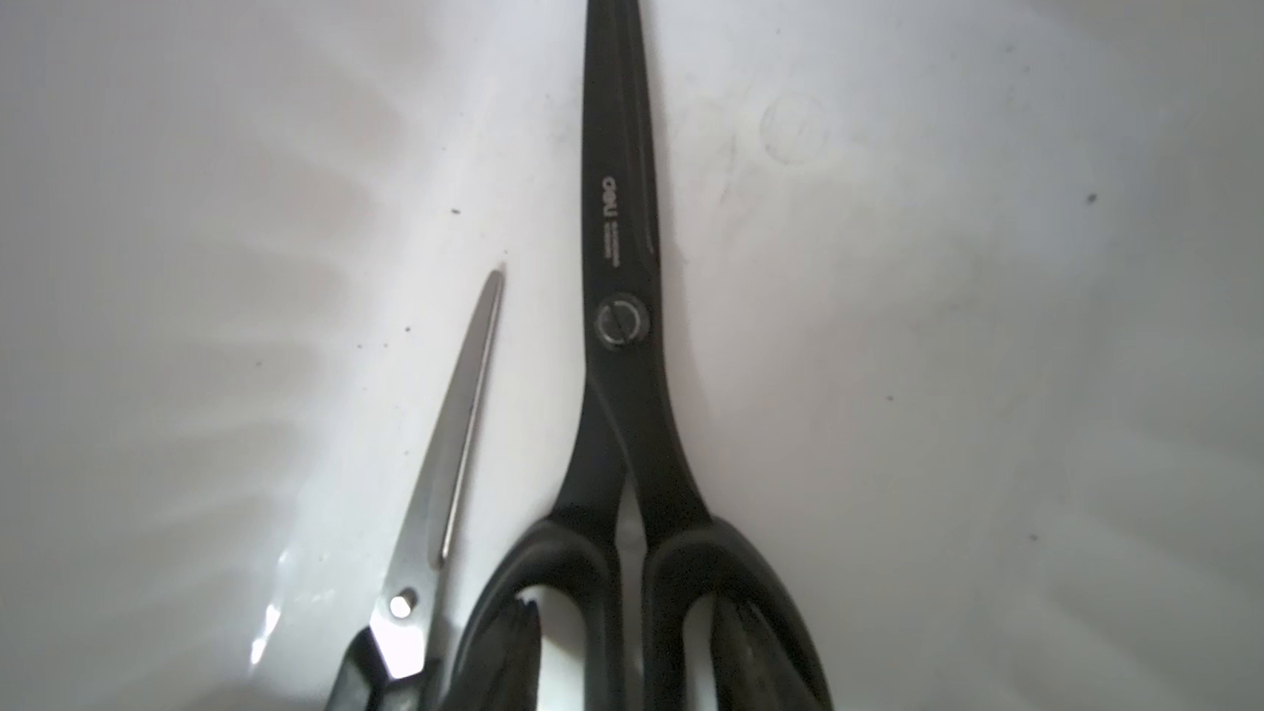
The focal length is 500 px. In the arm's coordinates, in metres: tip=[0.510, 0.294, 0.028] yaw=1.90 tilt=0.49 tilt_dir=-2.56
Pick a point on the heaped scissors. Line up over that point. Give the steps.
Heaped scissors: at (700, 560)
Going straight down, the gripper lands at: (631, 625)
Error right in the image ≈ 0.013 m
Error up in the image ≈ 0.014 m
Image right, in the arm's axes = (cos(yaw), sin(yaw)) = (cos(1.90), sin(1.90)) = (-0.323, 0.946)
Image up, in the arm's axes = (-sin(yaw), cos(yaw)) = (-0.946, -0.323)
Move = error right × image right + error up × image up = 0.013 × (-0.323, 0.946) + 0.014 × (-0.946, -0.323) = (-0.017, 0.008) m
Goal = tip + move = (0.510, 0.294) + (-0.017, 0.008) = (0.493, 0.302) m
Distance to move = √((-0.017)² + 0.008²) = 0.019 m
Lined up before the move (within 0.02 m)? 0.019 < 0.02, so yes
